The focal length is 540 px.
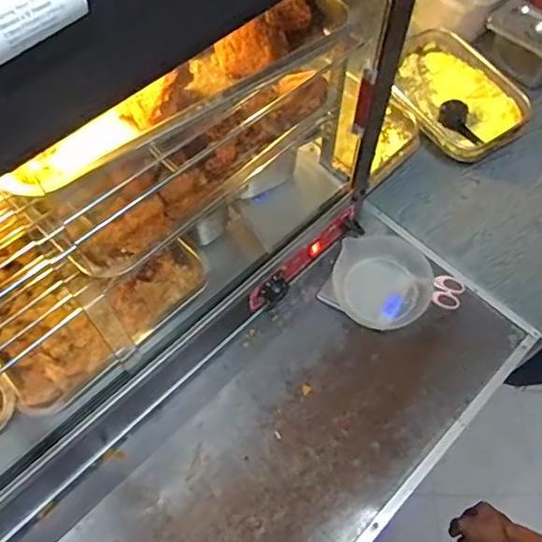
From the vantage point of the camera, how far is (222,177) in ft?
2.276

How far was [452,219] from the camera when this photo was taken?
3.181ft

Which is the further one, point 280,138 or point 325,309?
point 325,309

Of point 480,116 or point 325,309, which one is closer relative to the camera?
point 325,309

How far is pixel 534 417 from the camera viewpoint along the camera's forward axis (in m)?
1.560

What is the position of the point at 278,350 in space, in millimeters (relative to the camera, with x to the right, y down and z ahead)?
(13, 126, 848)

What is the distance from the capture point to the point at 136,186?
0.651 m

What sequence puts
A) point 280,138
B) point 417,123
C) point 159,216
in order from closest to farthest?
point 159,216 → point 280,138 → point 417,123

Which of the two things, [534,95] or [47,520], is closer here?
[47,520]

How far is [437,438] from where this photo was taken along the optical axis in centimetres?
78.0

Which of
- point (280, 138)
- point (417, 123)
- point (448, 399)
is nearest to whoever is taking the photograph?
point (280, 138)

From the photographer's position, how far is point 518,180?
3.356 feet

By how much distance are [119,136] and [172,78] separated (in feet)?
0.266

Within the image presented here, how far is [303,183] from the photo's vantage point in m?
0.922

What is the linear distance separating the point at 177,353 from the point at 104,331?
0.155 m

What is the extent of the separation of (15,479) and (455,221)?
2.621 feet

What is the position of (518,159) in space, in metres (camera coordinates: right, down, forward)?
(0.468, -0.210, 1.019)

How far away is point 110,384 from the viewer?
0.778m

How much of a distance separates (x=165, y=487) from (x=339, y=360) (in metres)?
0.311

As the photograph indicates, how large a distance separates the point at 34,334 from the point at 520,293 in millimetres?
744

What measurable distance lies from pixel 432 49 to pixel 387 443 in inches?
31.38

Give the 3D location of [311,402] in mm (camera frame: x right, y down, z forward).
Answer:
(61, 196, 804)

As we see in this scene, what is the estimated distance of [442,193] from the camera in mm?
985
